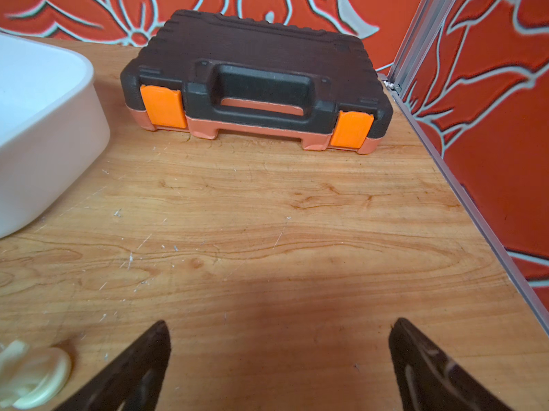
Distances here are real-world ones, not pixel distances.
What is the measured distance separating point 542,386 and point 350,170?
0.21 meters

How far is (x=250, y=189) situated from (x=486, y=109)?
31.0 centimetres

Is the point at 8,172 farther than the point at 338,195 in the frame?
No

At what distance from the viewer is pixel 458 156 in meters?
0.32

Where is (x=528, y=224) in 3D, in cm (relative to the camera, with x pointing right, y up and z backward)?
(27.1, -1.9, -23.8)

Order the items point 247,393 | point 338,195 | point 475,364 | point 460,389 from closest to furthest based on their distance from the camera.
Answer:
point 460,389, point 247,393, point 475,364, point 338,195

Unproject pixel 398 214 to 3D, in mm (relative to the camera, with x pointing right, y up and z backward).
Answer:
(124, -8, -227)

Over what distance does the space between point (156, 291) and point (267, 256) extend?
0.268 ft

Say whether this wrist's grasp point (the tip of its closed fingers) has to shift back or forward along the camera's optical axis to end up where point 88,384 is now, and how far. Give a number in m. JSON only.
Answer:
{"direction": "back", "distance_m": 0.029}

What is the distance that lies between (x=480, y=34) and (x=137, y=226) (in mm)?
449

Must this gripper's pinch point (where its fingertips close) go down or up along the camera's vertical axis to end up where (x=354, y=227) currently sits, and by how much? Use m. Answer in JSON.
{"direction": "up", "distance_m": 0.030}

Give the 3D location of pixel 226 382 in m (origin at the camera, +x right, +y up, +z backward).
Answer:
(-0.028, -0.097, -0.139)

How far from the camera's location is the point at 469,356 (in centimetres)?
15.9

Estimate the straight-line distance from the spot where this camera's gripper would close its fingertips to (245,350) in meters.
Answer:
0.07

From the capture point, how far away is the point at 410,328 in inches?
3.42

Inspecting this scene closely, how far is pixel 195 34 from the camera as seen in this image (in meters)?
0.28

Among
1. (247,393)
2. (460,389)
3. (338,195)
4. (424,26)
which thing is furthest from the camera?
(424,26)

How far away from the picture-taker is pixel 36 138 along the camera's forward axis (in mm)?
158

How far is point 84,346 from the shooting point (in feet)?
0.47

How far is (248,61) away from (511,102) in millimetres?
300

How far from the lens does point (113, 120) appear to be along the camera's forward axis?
259mm

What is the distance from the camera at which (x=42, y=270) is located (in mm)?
165

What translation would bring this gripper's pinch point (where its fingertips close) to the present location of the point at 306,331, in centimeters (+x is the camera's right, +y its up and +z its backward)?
(1.9, -3.1, -6.2)

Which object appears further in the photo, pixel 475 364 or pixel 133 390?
pixel 475 364

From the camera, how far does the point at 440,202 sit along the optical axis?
24.2cm

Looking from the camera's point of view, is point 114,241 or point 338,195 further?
point 338,195

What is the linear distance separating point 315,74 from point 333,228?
16.2cm
